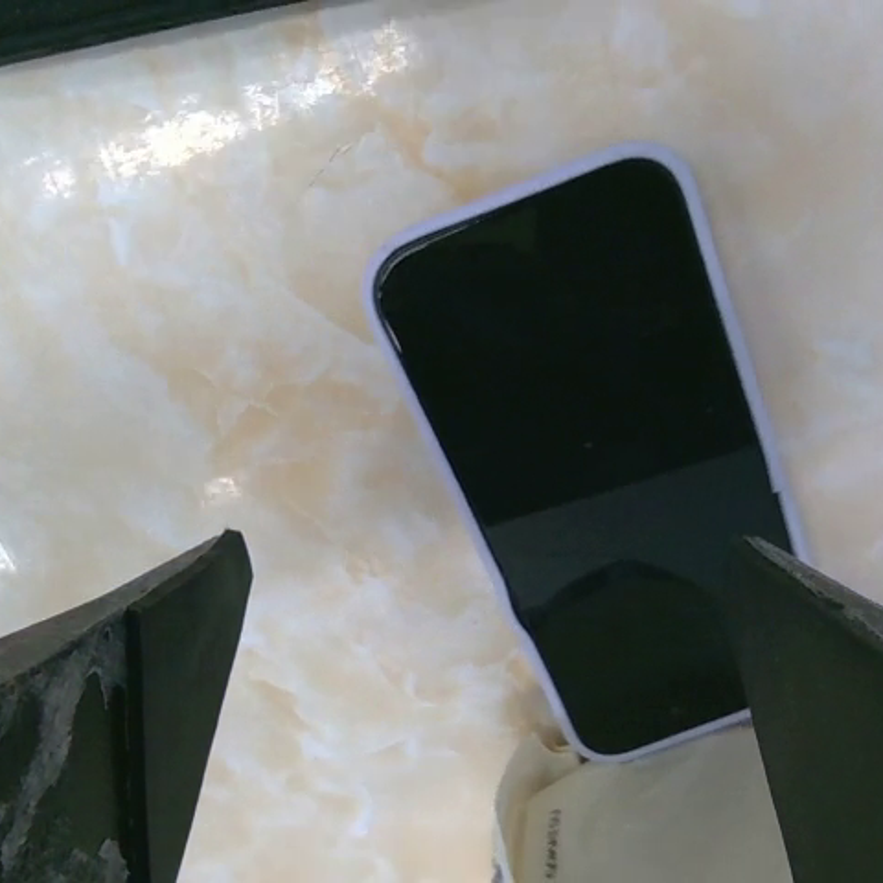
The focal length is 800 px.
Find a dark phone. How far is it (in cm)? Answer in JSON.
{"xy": [547, 304], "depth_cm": 18.2}
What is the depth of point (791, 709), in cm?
11.6
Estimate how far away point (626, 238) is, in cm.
17.7
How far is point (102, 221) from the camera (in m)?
0.177
